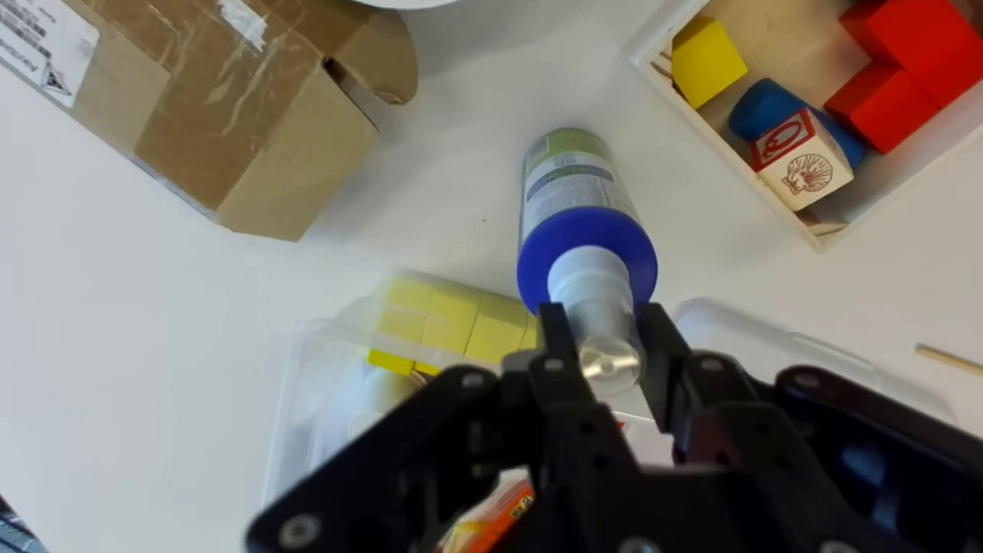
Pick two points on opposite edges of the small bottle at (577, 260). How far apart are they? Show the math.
True span: about 4.9 cm
Edges: (518, 257), (657, 266)
Span in the image = sqrt((657 - 518)^2 + (266 - 257)^2) = 139 px
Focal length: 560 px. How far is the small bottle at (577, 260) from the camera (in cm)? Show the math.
Depth = focal length * true span / span in the image = 560 * 4.9 / 139 = 19.7 cm
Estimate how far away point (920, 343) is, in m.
0.36
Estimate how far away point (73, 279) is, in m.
0.39
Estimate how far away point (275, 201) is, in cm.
29.8
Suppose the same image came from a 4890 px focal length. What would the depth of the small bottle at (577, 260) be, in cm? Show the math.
Depth = focal length * true span / span in the image = 4890 * 4.9 / 139 = 172.4 cm
